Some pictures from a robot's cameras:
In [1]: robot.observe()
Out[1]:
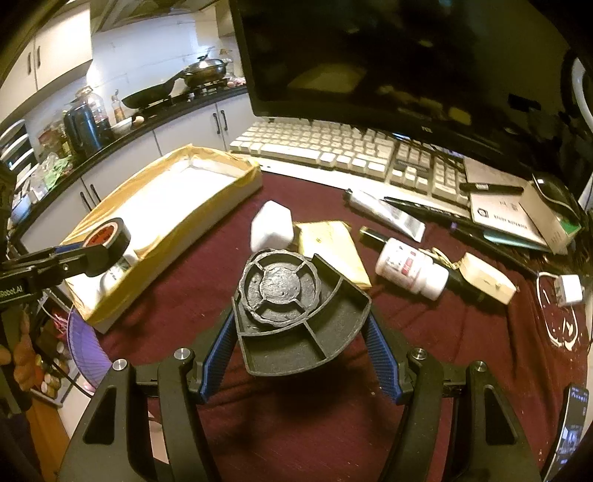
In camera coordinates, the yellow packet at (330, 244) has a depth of 197 mm.
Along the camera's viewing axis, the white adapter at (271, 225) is 198 mm out.
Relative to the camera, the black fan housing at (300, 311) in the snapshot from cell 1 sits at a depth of 103 mm.
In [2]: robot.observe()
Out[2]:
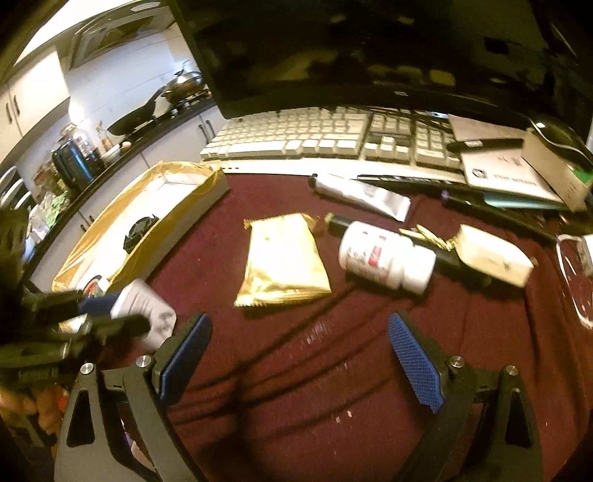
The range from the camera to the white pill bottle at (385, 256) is 133 mm.
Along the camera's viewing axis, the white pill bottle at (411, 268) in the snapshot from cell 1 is 169 mm out.
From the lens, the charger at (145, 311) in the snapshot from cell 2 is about 135 mm away.
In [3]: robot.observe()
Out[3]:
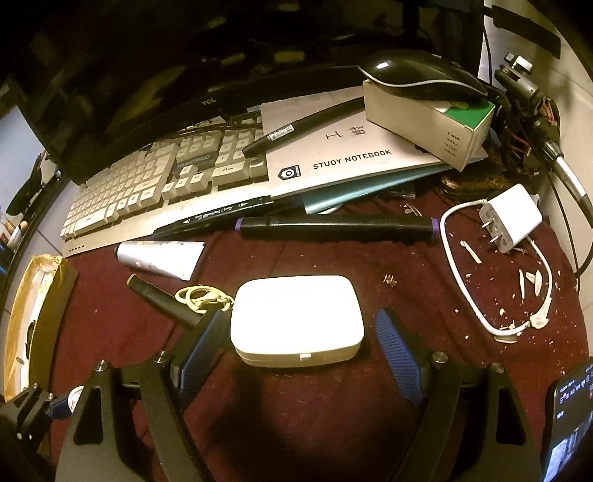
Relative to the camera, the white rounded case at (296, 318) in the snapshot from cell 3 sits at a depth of 105 mm.
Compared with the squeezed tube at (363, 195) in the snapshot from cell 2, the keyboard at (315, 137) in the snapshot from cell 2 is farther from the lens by 72 mm.
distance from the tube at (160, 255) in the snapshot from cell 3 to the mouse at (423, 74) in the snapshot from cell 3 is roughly 247 mm
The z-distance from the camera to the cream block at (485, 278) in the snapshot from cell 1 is 151 mm.
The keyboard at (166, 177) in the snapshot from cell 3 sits 224 mm from the camera.
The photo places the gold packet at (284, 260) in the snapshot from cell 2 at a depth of 160 mm.
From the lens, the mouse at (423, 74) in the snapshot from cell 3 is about 102 mm away.
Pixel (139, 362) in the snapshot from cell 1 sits 148 mm from the camera.
